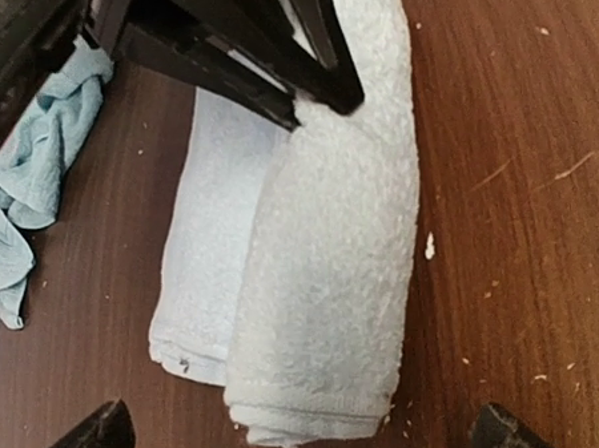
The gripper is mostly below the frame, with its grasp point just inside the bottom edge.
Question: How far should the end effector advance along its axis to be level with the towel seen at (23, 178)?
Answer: ~286 mm

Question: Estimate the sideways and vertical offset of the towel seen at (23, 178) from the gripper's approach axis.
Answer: 267 mm left / 47 mm down

